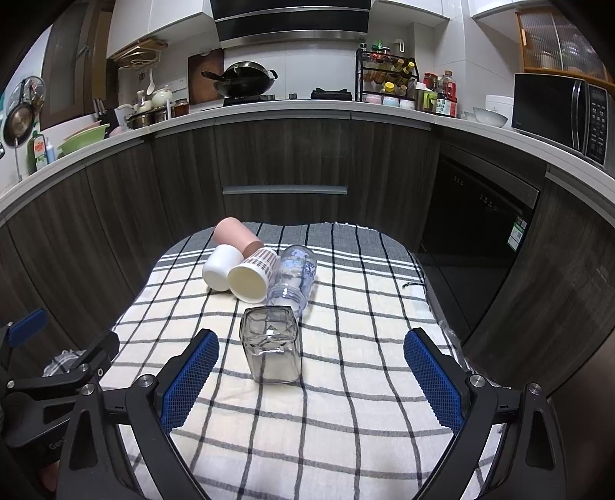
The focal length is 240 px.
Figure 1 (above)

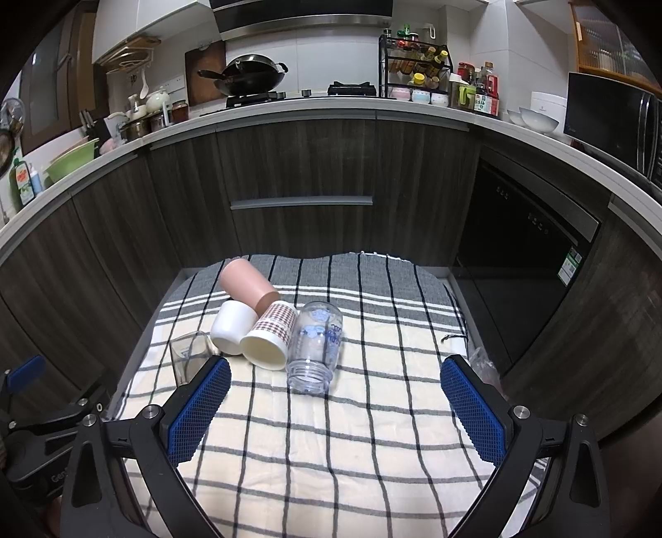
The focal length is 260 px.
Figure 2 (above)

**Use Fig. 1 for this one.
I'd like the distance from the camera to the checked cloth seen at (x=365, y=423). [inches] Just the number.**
8.7

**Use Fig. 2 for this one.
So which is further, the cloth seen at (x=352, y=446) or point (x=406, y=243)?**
point (x=406, y=243)

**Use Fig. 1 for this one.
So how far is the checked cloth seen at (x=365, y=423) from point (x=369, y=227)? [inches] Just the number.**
39.5

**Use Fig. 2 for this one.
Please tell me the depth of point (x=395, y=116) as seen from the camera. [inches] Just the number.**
28.7

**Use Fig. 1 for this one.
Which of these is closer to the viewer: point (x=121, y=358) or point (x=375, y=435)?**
point (x=375, y=435)

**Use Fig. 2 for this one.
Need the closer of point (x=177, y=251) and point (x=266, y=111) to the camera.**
point (x=266, y=111)

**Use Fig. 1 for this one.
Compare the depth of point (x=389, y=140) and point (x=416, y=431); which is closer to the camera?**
point (x=416, y=431)

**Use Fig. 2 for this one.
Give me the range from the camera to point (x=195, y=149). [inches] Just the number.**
31.2

